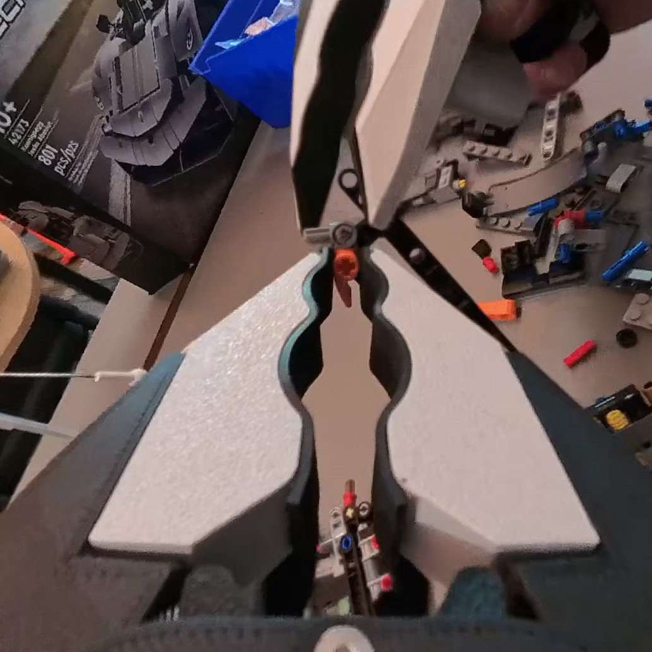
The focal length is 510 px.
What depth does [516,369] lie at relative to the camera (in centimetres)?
8.9

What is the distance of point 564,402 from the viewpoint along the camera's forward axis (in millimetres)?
83

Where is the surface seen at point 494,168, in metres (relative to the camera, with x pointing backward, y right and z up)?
(-0.308, 0.105, 0.099)

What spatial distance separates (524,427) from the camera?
7.9 centimetres

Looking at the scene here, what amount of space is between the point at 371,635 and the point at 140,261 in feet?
1.671

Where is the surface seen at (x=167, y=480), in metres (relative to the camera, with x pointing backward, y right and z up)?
(-0.073, -0.022, -0.021)

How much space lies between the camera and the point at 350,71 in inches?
6.64

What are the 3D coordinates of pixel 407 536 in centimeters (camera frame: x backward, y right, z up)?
(-7.1, 1.1, -2.9)

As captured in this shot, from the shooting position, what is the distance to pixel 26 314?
0.277m

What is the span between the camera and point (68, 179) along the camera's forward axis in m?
0.441

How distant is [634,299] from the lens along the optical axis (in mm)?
217

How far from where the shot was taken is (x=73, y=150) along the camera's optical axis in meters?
0.442

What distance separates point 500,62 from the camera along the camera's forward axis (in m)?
0.152
